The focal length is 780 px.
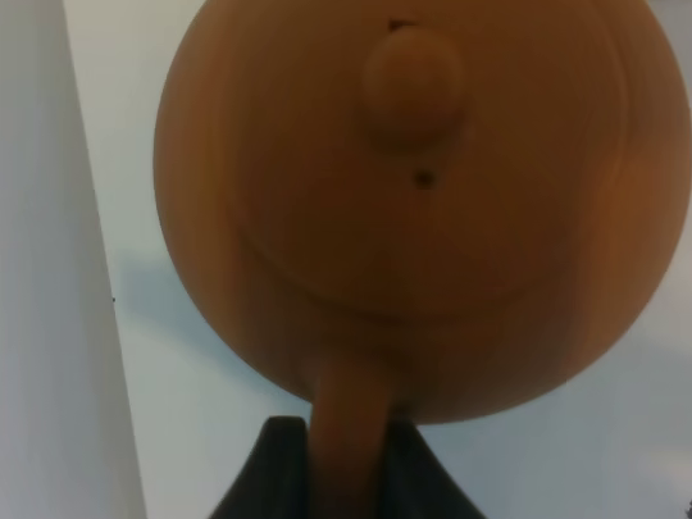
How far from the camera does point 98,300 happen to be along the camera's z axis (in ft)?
1.054

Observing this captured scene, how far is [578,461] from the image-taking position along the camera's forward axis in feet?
0.742

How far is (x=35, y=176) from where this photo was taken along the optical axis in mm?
303

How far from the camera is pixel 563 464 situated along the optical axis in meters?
0.229

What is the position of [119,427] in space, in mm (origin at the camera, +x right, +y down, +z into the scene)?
(-96, 71, 329)

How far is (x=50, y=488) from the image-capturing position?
324mm

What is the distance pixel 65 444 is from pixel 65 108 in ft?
0.452

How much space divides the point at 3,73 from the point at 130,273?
89mm

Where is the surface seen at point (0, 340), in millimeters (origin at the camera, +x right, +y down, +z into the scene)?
(-137, 32, 307)

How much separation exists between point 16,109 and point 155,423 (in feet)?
0.436

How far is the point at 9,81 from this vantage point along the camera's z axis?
11.59 inches

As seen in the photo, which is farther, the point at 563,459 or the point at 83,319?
the point at 83,319

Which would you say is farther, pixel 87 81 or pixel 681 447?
pixel 87 81

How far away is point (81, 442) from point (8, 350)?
0.050 metres

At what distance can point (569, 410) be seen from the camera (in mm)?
226

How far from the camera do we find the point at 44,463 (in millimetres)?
321

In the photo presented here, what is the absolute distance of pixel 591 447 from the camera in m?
0.223

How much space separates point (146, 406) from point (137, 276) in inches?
2.05

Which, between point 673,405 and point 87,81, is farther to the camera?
point 87,81

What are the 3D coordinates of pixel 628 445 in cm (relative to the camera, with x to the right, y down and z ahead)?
(7.7, 5.0, 21.8)

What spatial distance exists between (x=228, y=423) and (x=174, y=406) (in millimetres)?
26
